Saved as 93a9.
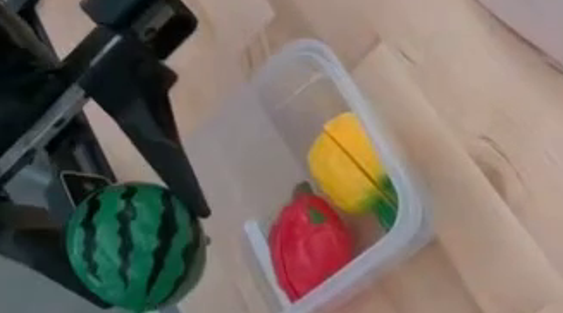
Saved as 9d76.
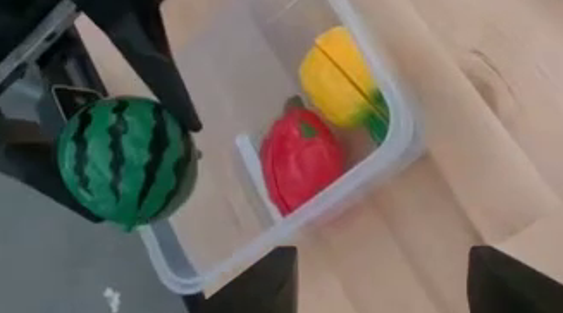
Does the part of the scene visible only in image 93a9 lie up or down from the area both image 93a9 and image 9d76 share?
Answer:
up
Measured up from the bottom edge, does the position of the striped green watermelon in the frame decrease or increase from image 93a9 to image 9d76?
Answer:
increase
